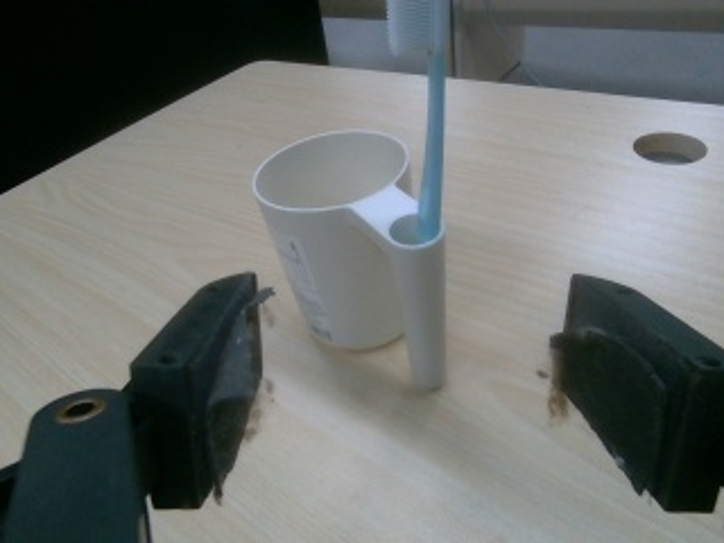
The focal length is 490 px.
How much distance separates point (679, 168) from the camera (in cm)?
34.6

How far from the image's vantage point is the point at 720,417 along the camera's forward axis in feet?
0.22

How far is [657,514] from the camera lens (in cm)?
18.9

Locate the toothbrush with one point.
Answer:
(431, 136)

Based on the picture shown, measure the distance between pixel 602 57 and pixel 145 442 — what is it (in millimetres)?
2314

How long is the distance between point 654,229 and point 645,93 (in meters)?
1.71

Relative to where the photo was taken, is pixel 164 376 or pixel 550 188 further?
pixel 550 188

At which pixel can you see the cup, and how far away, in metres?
(333, 231), 0.212 metres

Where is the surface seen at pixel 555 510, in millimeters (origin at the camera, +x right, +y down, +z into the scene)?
(78, 96, 196)

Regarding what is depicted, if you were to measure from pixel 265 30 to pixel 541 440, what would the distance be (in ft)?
3.66

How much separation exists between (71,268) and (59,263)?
1.7cm

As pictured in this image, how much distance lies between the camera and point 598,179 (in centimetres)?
35.1

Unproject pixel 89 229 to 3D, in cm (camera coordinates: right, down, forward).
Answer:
(-23.3, -3.6, 42.2)

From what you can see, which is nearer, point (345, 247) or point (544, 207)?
point (345, 247)

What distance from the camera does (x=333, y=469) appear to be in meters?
0.22

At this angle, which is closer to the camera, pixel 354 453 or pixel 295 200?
pixel 354 453

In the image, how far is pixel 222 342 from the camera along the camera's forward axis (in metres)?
0.08

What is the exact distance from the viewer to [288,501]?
0.711 ft

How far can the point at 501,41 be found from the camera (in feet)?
6.10
